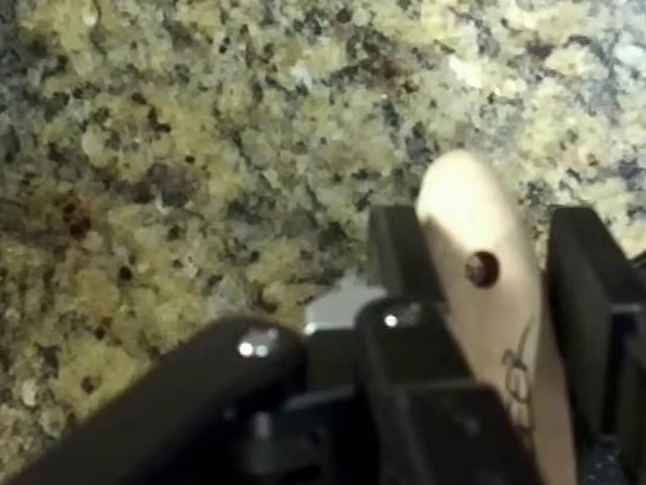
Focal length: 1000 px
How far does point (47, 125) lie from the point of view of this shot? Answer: Around 13.3 in
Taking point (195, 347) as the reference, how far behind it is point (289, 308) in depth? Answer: Around 7.5 in
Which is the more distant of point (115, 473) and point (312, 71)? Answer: Point (312, 71)
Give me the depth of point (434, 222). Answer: Around 6.7 in
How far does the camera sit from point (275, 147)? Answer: Around 12.8 in
